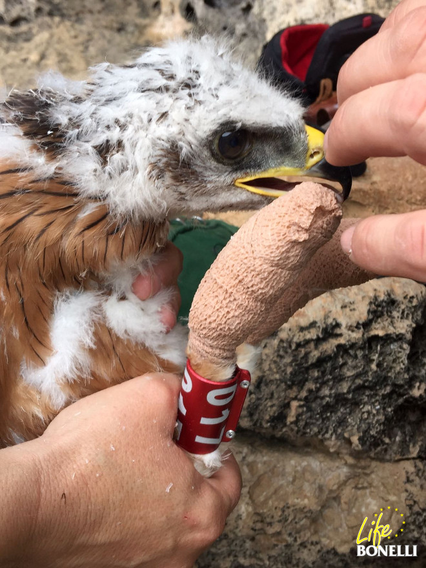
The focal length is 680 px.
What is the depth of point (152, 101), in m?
0.242
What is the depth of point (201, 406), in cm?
23.2
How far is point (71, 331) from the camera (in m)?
0.248
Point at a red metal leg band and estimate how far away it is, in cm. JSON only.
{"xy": [209, 410], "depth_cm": 23.2}
